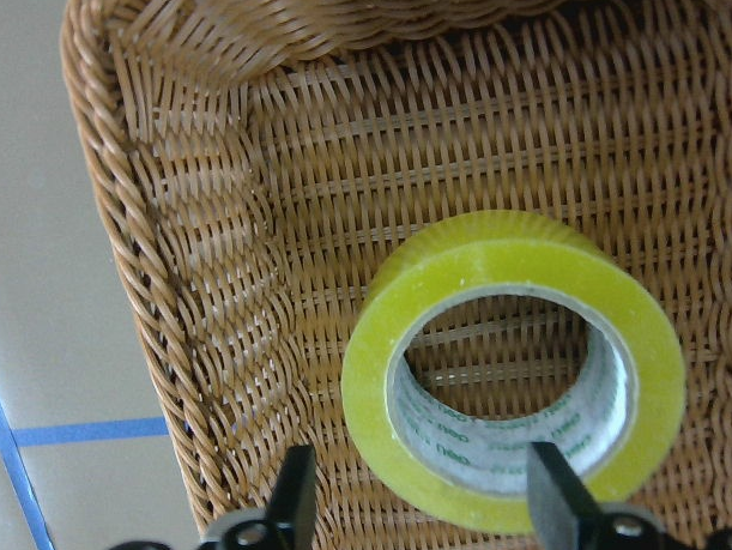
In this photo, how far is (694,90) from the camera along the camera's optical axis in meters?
0.19

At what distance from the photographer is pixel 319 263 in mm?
222

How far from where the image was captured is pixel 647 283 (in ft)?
0.70

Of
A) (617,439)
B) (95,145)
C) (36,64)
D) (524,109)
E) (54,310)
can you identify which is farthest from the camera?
(54,310)

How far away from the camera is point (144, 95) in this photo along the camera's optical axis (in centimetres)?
16.0

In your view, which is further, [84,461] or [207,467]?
[84,461]

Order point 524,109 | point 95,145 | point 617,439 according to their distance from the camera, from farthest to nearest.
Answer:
point 524,109, point 617,439, point 95,145

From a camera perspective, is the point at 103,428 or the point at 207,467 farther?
the point at 103,428

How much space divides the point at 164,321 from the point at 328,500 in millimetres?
128

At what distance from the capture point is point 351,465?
247mm

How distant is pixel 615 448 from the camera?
0.18 metres

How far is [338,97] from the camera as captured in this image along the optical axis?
203 millimetres

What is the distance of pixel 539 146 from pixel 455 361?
0.09 metres

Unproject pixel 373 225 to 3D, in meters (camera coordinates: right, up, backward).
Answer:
(0.003, 0.019, -0.217)

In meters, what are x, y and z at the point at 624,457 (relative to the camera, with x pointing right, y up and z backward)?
(0.083, -0.058, -0.176)

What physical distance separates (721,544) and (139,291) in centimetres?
15.7

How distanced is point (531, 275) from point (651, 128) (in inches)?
3.30

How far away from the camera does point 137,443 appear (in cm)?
27.1

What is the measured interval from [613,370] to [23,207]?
24.6cm

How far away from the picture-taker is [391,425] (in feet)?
0.60

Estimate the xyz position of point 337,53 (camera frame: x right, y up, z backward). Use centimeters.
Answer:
(-1.0, 8.0, -19.9)

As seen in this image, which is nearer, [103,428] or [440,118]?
[440,118]

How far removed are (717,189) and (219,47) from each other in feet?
0.59
